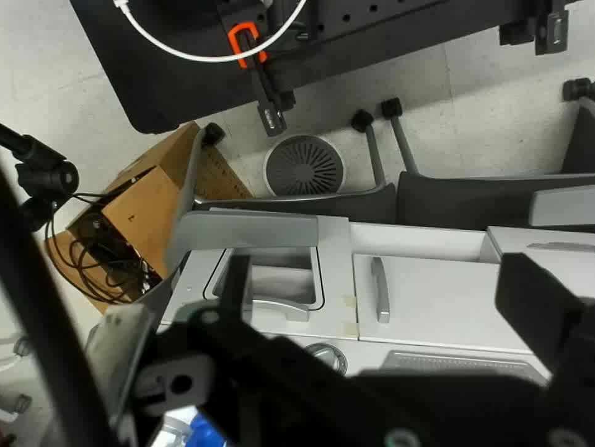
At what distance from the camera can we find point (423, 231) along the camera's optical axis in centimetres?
81.7

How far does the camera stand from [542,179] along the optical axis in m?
0.820

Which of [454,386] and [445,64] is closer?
[454,386]

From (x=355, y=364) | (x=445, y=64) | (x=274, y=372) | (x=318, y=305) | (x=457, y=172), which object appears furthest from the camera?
(x=457, y=172)

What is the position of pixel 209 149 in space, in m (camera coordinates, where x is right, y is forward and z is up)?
(-0.254, 1.314, 0.213)

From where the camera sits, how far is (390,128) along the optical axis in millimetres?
1288

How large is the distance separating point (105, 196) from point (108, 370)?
108.2cm

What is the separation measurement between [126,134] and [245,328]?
4.522 feet

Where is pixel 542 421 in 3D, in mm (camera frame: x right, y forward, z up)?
(39, 72, -32)

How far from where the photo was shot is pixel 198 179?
1.144m

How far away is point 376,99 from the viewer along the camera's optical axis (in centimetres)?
125.3

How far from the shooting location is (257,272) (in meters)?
0.719

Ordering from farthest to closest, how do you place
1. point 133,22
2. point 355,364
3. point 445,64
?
point 445,64 → point 355,364 → point 133,22

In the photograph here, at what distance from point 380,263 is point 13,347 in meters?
1.754

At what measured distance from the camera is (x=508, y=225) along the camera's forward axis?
2.738 feet

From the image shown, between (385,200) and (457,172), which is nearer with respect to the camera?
(385,200)

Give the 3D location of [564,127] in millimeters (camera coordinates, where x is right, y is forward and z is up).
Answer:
(737, 1257, 264)

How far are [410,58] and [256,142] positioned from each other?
1.590 feet

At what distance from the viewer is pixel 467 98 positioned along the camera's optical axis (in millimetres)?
1234

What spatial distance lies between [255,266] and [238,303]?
61.7 cm

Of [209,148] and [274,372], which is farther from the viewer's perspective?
[209,148]

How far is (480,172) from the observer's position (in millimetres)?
1347

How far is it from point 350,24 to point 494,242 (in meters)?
0.503
